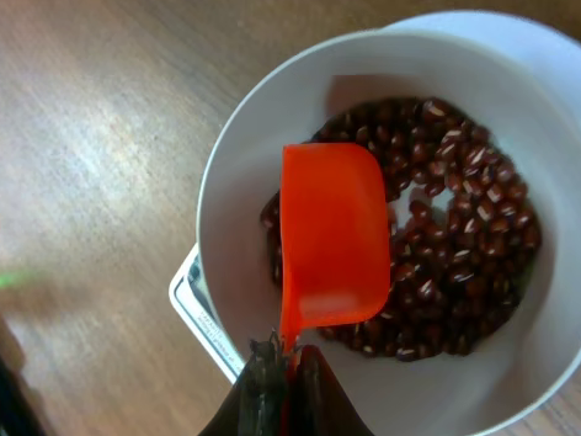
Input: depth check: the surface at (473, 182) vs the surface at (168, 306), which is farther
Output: The surface at (168, 306).
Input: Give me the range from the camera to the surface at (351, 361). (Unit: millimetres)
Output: 148 millimeters.
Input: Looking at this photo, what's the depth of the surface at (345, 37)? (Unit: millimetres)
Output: 114 millimeters.
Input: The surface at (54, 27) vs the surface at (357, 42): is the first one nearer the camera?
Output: No.
